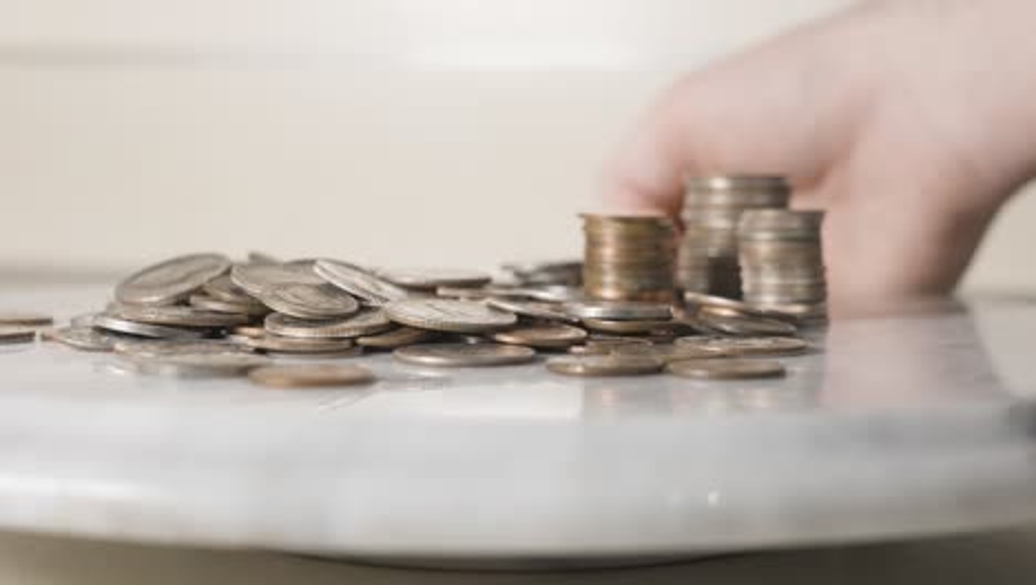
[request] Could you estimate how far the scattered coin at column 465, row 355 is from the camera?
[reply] ~40.5 cm.
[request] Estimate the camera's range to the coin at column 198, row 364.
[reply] ~38.2 cm.
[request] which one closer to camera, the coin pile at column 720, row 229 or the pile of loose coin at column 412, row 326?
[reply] The pile of loose coin.
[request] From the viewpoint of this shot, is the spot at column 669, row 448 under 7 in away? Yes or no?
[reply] No.
